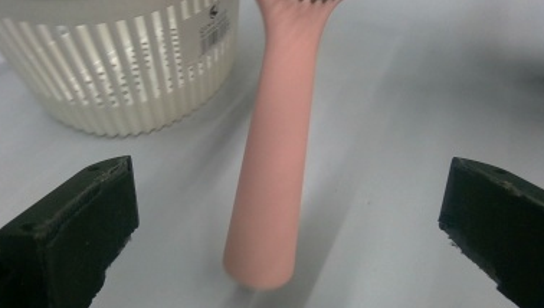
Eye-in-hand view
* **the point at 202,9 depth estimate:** 15.9 centimeters
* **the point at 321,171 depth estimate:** 20.0 centimeters
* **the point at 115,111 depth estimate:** 17.4 centimeters
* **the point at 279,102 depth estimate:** 11.0 centimeters
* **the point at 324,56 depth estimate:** 27.3 centimeters
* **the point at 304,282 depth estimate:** 15.9 centimeters
